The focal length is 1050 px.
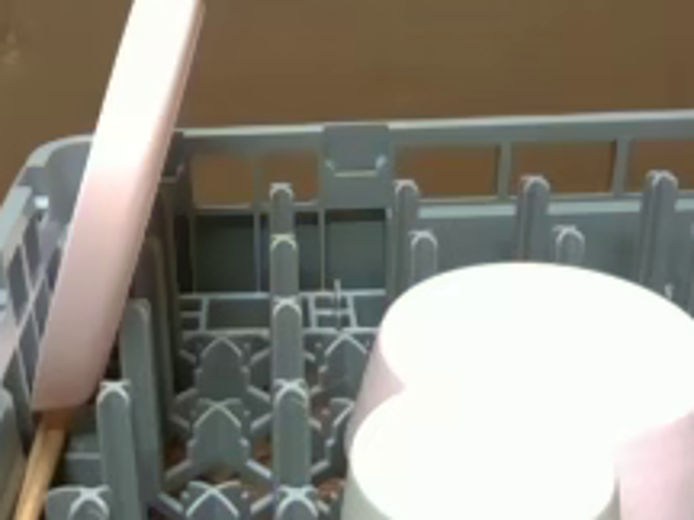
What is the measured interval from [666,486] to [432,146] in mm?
234

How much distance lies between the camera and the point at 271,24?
0.587m

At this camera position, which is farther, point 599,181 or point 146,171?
point 599,181

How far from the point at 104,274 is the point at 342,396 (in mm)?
160

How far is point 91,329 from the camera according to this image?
33.1cm

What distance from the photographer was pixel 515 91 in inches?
24.15

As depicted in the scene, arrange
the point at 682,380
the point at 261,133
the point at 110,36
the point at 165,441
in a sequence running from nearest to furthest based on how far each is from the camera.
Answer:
the point at 682,380 → the point at 165,441 → the point at 261,133 → the point at 110,36

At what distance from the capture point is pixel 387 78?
605 mm

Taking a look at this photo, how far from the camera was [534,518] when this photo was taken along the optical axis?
23.0cm

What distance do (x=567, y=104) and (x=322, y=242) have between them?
0.601 feet

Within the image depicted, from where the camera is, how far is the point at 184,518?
36.7 centimetres

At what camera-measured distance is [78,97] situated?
23.48 inches

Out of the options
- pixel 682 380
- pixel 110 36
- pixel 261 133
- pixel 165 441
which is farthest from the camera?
pixel 110 36

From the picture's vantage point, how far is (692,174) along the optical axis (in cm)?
54.0

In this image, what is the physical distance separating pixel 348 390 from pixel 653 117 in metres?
0.191

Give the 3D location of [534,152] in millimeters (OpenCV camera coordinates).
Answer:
(85, -51, 520)

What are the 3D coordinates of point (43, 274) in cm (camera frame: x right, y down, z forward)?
(-13.0, 0.6, 43.1)

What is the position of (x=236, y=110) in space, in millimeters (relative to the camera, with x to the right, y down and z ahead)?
(-66, -87, 607)

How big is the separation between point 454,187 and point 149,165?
0.235m

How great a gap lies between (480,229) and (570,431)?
0.272 m

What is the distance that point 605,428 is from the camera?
0.301 meters

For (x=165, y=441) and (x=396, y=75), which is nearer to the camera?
(x=165, y=441)
